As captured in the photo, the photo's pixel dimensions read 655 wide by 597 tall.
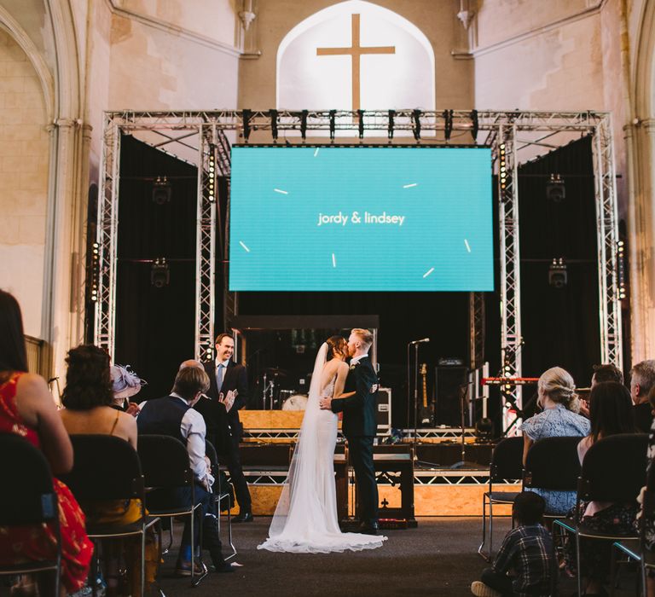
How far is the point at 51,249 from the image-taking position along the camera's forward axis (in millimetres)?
12023

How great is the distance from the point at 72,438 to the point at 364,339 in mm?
3381

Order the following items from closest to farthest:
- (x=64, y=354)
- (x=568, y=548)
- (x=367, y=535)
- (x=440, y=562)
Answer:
(x=568, y=548) → (x=440, y=562) → (x=367, y=535) → (x=64, y=354)

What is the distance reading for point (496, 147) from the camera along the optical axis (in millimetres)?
13102

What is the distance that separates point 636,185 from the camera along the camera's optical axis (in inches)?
484

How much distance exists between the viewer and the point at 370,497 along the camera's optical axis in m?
6.56

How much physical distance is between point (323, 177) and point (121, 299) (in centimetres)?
360

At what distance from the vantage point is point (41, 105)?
40.9 ft

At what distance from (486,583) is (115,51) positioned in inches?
482

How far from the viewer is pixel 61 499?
111 inches

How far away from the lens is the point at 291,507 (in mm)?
6352

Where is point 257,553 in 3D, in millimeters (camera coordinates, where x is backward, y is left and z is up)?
(-5730, 491, -1776)

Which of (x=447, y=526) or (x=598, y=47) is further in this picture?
(x=598, y=47)

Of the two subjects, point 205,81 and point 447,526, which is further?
point 205,81

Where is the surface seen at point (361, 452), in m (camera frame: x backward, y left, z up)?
(-6.58, -0.27, -1.23)

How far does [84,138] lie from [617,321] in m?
8.32

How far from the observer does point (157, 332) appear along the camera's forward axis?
507 inches

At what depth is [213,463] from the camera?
5430 mm

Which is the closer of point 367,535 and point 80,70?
point 367,535

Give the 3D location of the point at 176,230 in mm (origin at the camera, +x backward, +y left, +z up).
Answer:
(-13109, 2402, 1082)

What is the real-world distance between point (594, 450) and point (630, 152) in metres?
9.70

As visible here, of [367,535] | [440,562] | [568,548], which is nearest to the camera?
[568,548]

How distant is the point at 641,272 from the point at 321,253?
470cm
